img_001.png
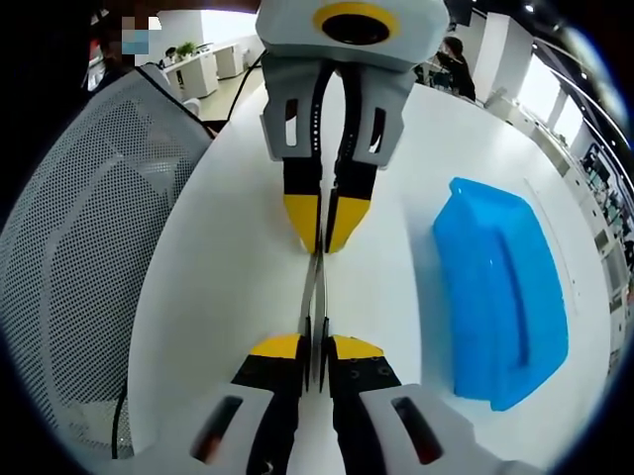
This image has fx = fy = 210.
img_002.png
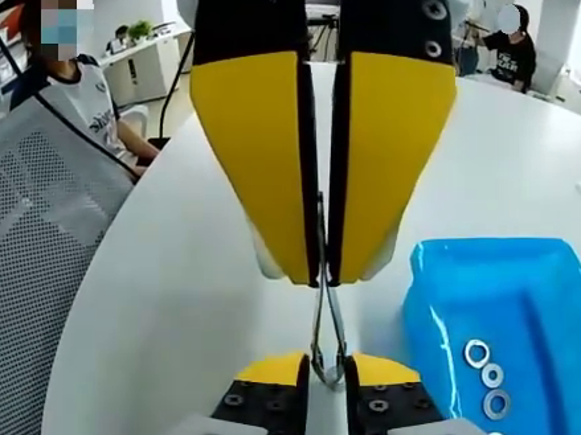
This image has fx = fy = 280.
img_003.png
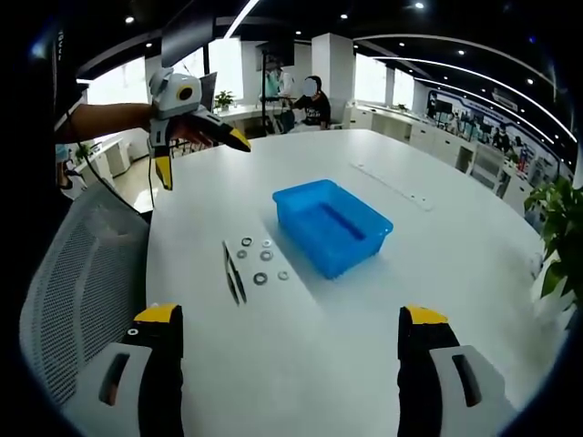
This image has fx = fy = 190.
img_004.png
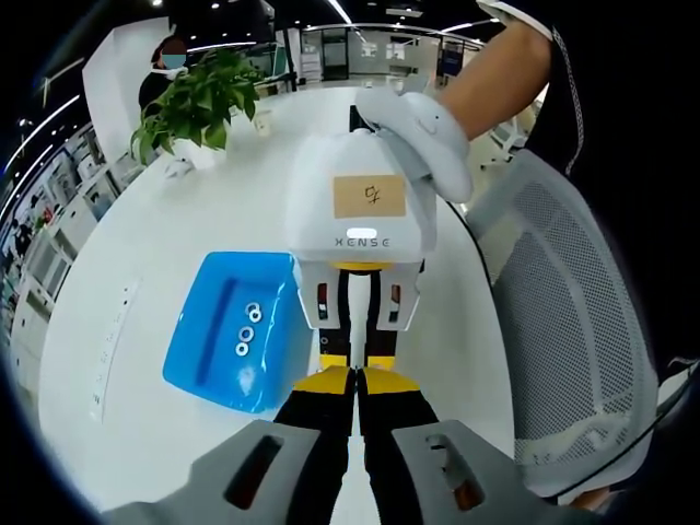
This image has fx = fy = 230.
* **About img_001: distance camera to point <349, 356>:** 8.2 centimetres
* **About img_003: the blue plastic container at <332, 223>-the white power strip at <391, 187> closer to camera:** The blue plastic container
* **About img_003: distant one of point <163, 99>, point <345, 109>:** Point <345, 109>
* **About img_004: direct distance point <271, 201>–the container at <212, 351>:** 27.9 centimetres
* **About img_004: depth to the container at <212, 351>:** 22.1 centimetres
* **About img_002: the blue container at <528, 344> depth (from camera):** 11.8 centimetres
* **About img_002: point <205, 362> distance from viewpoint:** 14.3 centimetres
